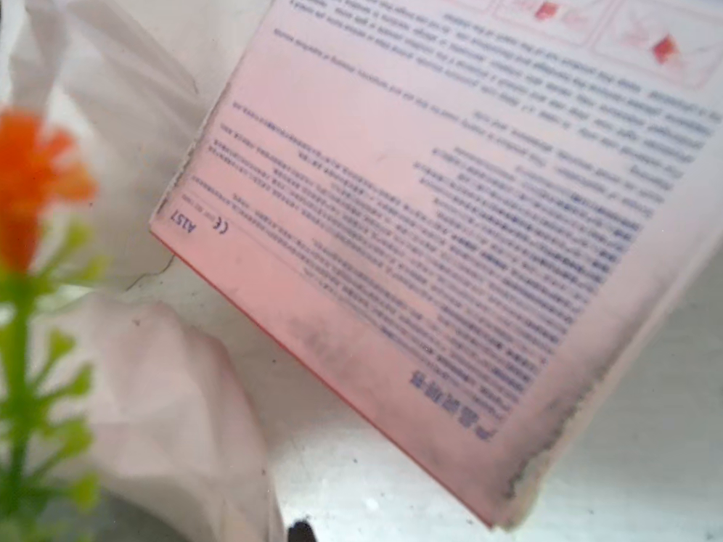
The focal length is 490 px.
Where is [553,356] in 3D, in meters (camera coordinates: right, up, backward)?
(0.032, -0.014, -0.095)

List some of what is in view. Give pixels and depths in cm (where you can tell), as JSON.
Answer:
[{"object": "card", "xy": [514, 132], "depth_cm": 10.1}, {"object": "potted gypsophila", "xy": [14, 295]}]

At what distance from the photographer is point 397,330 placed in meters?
0.10

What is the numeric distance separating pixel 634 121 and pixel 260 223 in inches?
2.85

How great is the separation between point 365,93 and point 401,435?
0.219 ft

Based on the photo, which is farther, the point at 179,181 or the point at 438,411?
the point at 179,181

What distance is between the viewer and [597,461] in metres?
0.13

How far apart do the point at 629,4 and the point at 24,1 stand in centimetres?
11.9

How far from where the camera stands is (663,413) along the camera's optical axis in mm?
129

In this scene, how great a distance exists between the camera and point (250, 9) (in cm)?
16.7

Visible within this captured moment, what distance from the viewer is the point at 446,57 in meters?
0.11

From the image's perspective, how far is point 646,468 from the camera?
5.07 inches

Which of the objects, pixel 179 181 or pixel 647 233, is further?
pixel 179 181

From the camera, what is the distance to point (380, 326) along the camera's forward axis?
102 mm

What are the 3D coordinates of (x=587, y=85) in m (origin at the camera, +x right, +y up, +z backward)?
(0.039, 0.031, -0.099)

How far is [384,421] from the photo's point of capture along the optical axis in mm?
100

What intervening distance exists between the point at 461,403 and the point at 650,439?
58 millimetres
